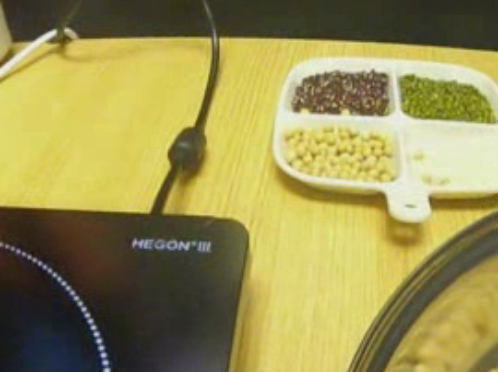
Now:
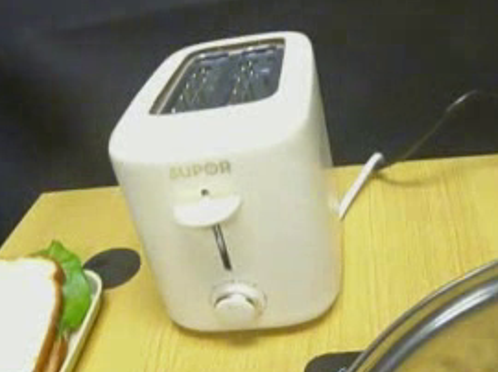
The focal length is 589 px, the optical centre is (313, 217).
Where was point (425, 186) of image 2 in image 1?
[90, 64]
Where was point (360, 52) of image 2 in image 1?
out of view
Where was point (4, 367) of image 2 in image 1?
out of view
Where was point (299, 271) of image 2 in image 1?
out of view
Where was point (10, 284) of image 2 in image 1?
out of view
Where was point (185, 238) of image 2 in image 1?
out of view
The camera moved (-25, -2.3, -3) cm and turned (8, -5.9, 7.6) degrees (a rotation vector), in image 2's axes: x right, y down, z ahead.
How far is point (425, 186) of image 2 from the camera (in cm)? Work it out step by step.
Match in image 1: (90, 64)
Lens distortion: too large to triangulate
Depth by eye ~ 51.4 cm
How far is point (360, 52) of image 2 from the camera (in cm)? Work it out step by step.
Match in image 1: out of view, so can't triangulate
Depth by eye ~ 54.5 cm
